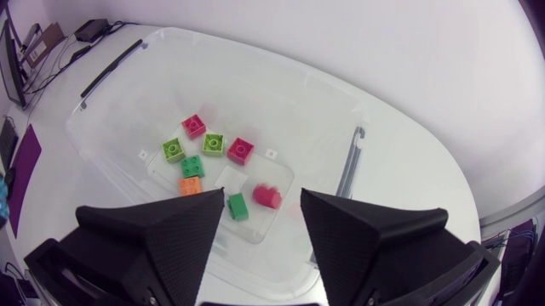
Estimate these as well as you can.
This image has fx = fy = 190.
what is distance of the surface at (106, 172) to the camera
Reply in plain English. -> Looks like 27.6 centimeters.
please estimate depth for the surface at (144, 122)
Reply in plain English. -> Approximately 33.3 centimeters.
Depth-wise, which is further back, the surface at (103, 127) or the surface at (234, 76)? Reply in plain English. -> the surface at (103, 127)
